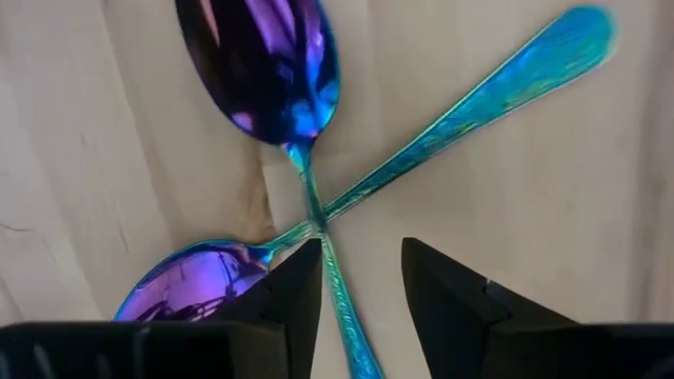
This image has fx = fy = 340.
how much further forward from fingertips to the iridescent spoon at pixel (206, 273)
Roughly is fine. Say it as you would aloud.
one centimetre

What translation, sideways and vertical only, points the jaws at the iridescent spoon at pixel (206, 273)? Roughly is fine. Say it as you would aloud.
six centimetres to the left; two centimetres down

